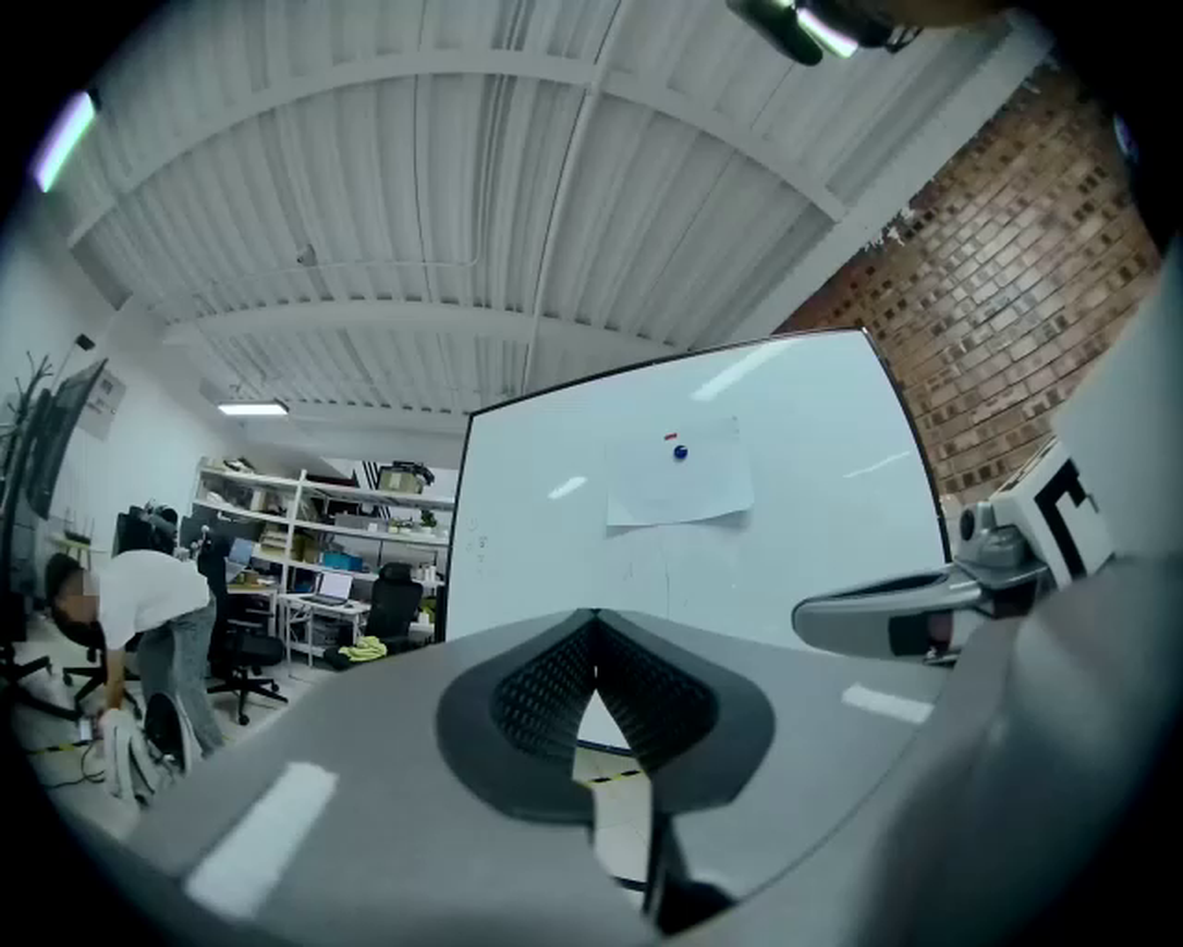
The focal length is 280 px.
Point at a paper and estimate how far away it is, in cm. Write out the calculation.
Position in the image: (679, 479)
Opposite edges: (609, 490), (747, 462)
Apparent span = sqrt((747 - 609)^2 + (490 - 462)^2) = 141 px
Physical span ≈ 28.5 cm
Depth = focal length * physical span / apparent span = 280 * 28.5 / 141 = 56.6 cm
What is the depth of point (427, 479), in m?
2.70
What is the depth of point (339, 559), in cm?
203.7
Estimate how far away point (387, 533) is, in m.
2.29
